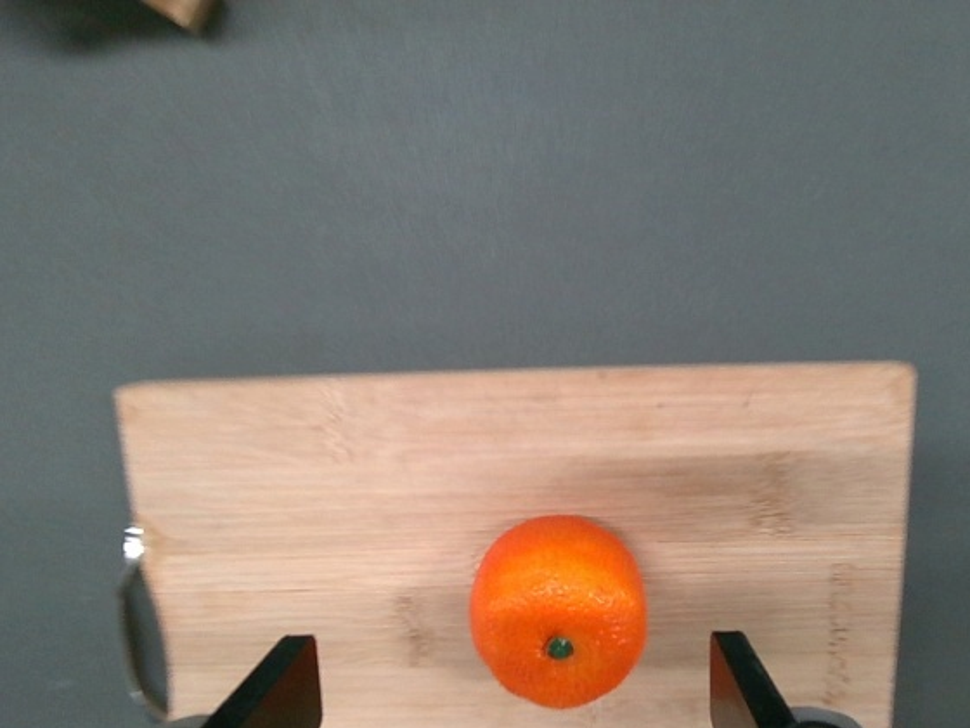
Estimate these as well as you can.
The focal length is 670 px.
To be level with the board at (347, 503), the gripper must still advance 123 mm.
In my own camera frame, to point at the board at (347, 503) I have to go up.
